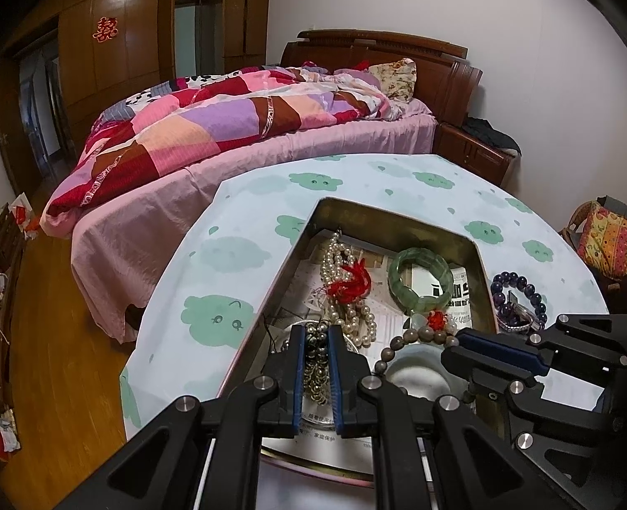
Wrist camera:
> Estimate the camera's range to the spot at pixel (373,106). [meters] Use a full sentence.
In camera coordinates, the spot at pixel (373,106) has a depth of 1.124 metres.
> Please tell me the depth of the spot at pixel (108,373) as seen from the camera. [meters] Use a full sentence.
The spot at pixel (108,373) is at a depth of 0.630 metres.
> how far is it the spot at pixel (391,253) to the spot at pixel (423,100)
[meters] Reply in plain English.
Straight-line distance, the spot at pixel (391,253) to the spot at pixel (423,100): 1.740 metres.
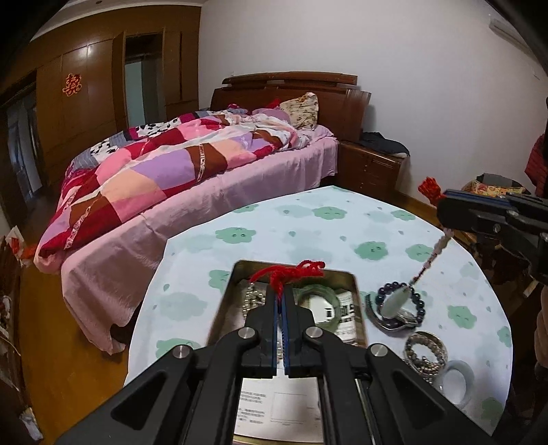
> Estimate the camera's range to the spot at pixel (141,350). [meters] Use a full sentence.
In camera coordinates, the spot at pixel (141,350) has a depth of 0.190 metres.
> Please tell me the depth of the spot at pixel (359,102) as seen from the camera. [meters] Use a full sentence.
The spot at pixel (359,102) is at a depth of 1.384 metres.
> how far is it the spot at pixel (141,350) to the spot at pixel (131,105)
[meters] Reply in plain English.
Straight-line distance, the spot at pixel (141,350) to the spot at pixel (131,105): 3.968 metres.
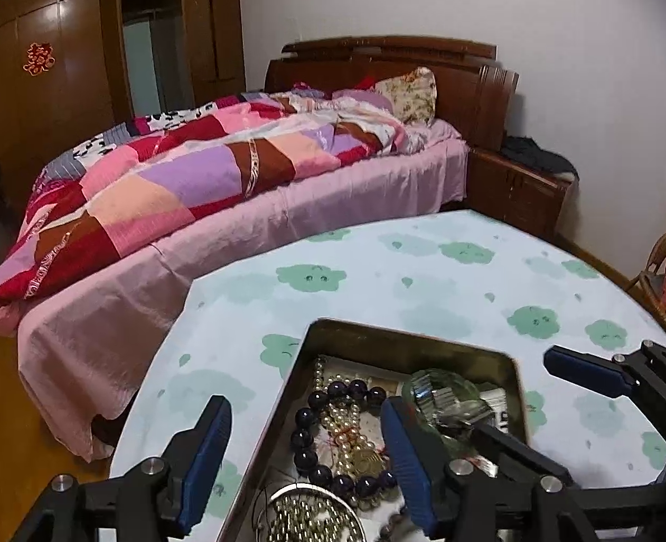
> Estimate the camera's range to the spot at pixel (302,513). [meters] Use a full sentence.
In camera coordinates, the spot at pixel (302,513) has a depth of 0.136 metres.
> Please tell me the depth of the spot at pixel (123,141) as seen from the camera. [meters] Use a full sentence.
The spot at pixel (123,141) is at a depth of 1.369 metres.
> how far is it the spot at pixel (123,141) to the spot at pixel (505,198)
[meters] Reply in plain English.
Straight-line distance, the spot at pixel (123,141) to the spot at pixel (505,198): 1.953 metres.
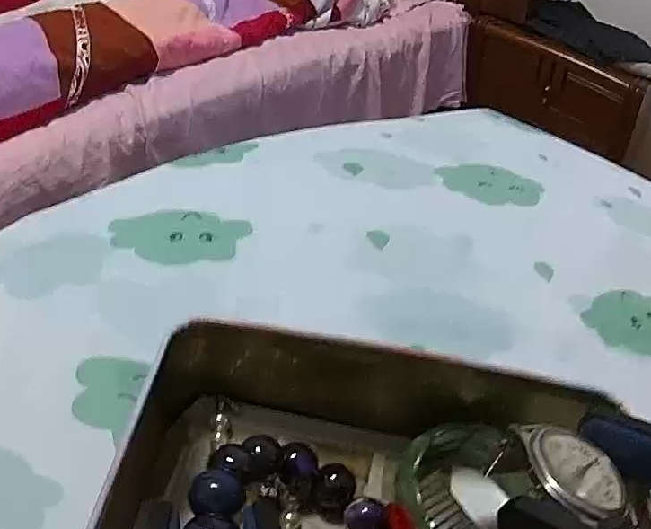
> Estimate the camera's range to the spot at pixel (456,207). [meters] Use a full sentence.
In camera coordinates, the spot at pixel (456,207) has a depth of 0.307 metres.
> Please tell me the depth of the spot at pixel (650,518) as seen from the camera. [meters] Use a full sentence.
The spot at pixel (650,518) is at a depth of 0.125 metres.
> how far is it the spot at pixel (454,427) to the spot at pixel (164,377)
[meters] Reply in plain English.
Straight-line distance, the spot at pixel (454,427) to the spot at pixel (164,377): 0.094 metres.
